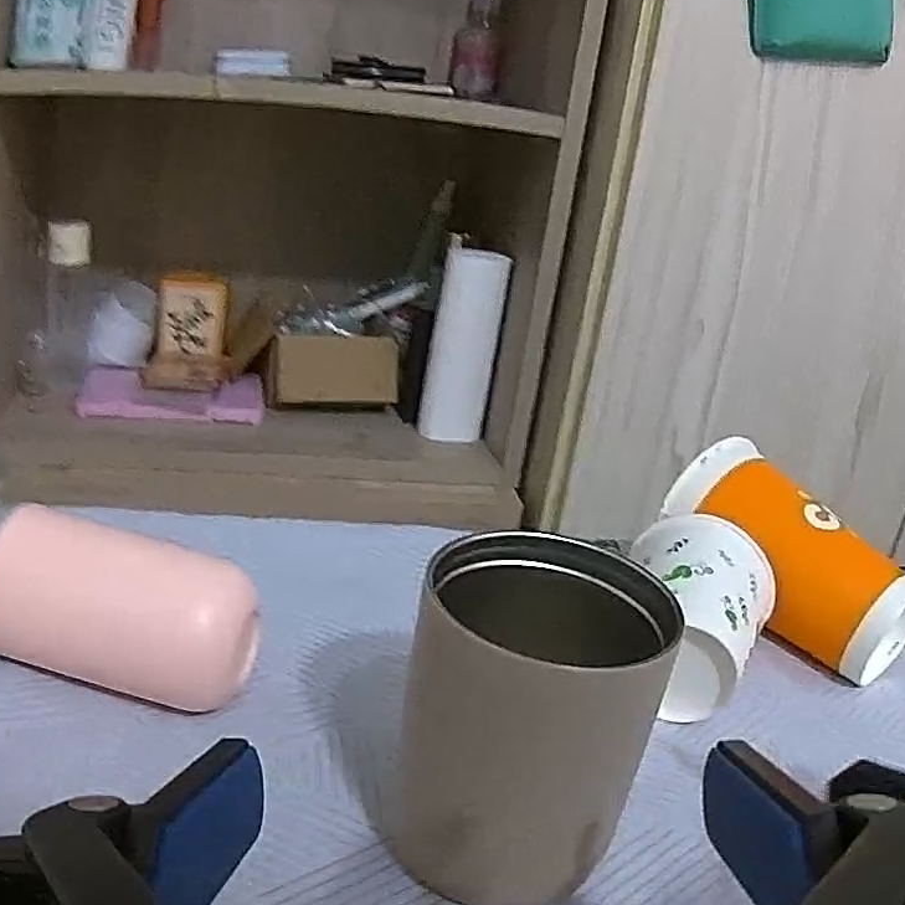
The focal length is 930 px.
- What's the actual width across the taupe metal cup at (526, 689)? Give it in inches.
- 2.8 inches
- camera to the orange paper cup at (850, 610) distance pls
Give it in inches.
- 16.8 inches
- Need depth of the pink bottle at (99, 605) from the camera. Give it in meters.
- 0.320 meters
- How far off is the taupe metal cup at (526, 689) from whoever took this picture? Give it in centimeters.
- 23.6 centimeters
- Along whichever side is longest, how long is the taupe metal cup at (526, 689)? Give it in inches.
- 4.7 inches
